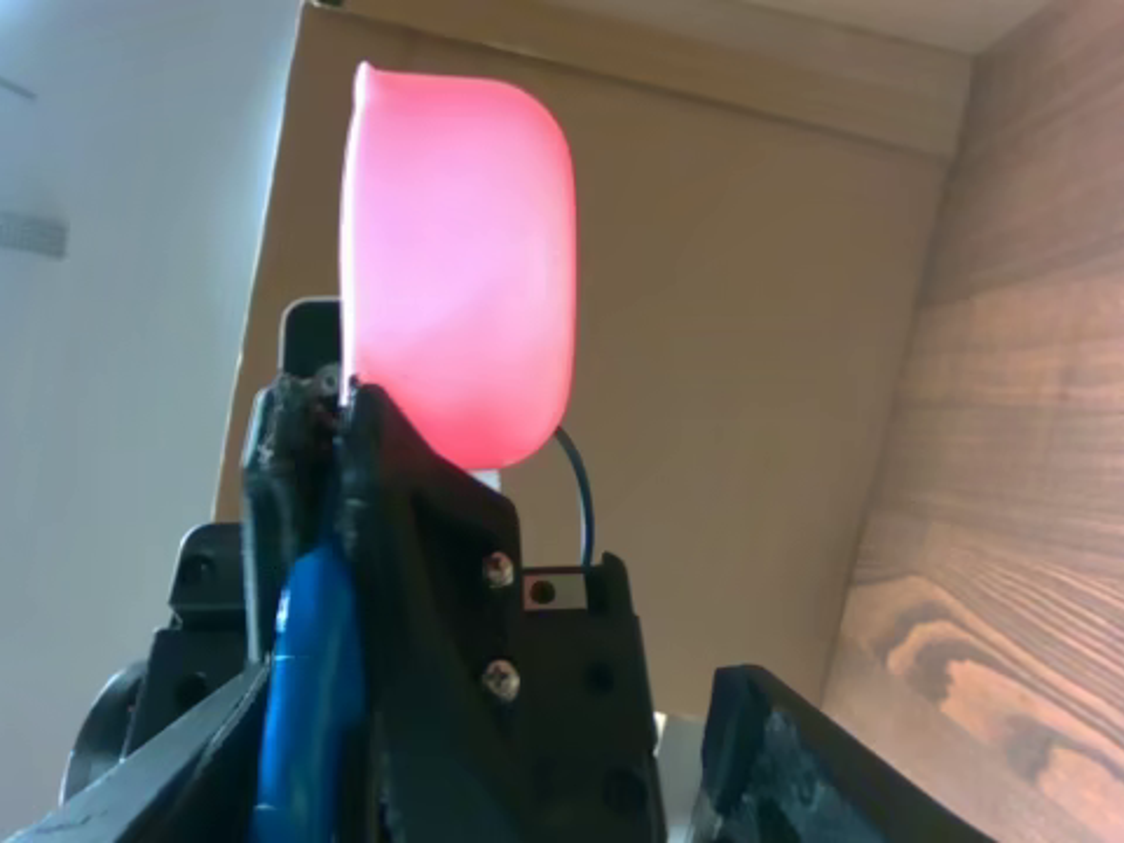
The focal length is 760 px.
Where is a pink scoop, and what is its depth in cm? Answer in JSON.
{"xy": [460, 207], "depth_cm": 11.2}
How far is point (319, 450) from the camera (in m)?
0.091
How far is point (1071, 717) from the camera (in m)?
0.501
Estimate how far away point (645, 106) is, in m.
0.826
